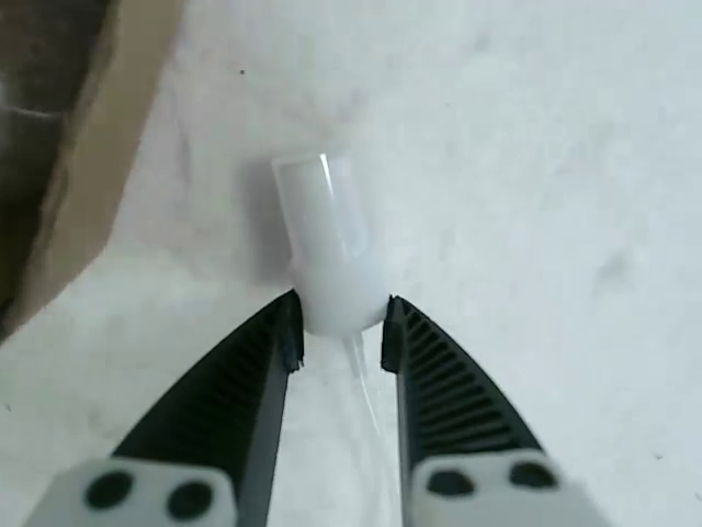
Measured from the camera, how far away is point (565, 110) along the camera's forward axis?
146mm

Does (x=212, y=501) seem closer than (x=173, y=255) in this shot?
Yes

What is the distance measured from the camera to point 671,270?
0.538 feet

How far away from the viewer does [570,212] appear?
155 mm

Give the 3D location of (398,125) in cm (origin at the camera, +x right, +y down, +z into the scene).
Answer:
(1.0, -4.0, 14.5)

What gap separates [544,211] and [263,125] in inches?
3.51

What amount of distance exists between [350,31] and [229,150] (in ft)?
0.16

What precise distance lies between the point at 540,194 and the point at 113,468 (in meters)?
0.13

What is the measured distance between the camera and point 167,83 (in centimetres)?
13.8

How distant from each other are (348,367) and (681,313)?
4.51 inches

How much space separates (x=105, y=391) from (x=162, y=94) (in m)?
0.09

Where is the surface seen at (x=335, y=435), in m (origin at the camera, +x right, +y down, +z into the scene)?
(-0.010, 0.059, 0.170)

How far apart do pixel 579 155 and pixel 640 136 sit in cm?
2.0

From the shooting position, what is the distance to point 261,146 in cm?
14.5

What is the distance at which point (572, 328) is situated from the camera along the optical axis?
167 millimetres

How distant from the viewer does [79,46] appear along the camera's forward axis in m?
0.13

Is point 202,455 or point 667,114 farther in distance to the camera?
point 667,114

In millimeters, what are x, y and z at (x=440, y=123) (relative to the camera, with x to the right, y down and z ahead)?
(23, -41, 145)

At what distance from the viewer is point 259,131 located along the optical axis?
144 mm

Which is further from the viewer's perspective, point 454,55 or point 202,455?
point 454,55

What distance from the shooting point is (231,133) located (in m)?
0.14
